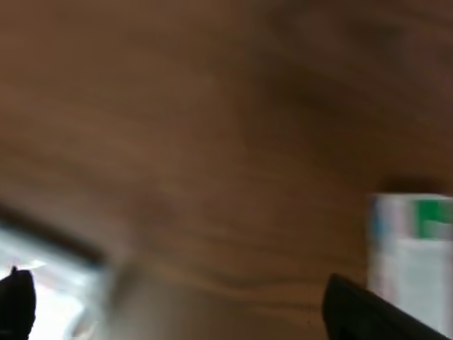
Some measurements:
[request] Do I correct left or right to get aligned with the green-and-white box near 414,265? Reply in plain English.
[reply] With respect to the fingers, the green-and-white box near 414,265 is located on the right.
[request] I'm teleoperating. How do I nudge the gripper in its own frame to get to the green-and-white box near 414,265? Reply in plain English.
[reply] The fingertips will meet the green-and-white box near 414,265 after a gripper-frame move of 19.3 centimetres right, 10.3 centimetres down and 14.1 centimetres forward.
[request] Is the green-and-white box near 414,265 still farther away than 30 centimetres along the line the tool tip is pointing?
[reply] No.
